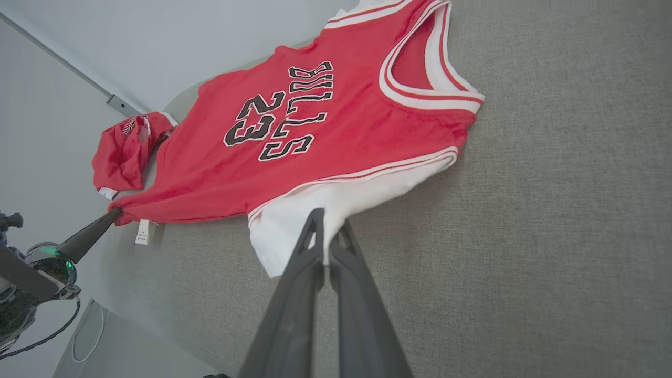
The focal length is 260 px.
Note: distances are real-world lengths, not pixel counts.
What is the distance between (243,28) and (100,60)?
59.9cm

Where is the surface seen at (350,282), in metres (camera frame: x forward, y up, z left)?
(0.069, -0.026, -0.004)

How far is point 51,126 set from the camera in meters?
0.80

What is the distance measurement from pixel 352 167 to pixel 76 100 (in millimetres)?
1143

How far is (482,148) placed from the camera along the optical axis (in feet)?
0.61

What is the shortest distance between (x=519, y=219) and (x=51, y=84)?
1.28 metres

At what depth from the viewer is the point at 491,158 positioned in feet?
0.59

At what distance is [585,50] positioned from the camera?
0.19 metres

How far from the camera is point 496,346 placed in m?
0.14

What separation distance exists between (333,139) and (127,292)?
338 mm

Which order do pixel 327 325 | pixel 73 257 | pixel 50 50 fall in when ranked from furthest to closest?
pixel 50 50 > pixel 73 257 > pixel 327 325

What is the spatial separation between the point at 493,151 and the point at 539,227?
58 millimetres

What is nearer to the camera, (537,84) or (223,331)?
(537,84)

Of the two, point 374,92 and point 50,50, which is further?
point 50,50

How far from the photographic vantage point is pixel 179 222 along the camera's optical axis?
31.2 cm

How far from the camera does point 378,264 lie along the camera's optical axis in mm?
186

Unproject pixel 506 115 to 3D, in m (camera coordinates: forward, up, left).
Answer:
(0.189, 0.052, -0.126)

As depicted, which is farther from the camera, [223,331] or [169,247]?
[169,247]

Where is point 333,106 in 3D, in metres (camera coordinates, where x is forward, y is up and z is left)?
(0.276, 0.085, 0.003)

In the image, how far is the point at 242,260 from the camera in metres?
0.25

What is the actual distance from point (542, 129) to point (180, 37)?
825mm

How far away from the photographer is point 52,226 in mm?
793

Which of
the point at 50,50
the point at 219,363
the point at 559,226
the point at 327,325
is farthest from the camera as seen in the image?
the point at 50,50
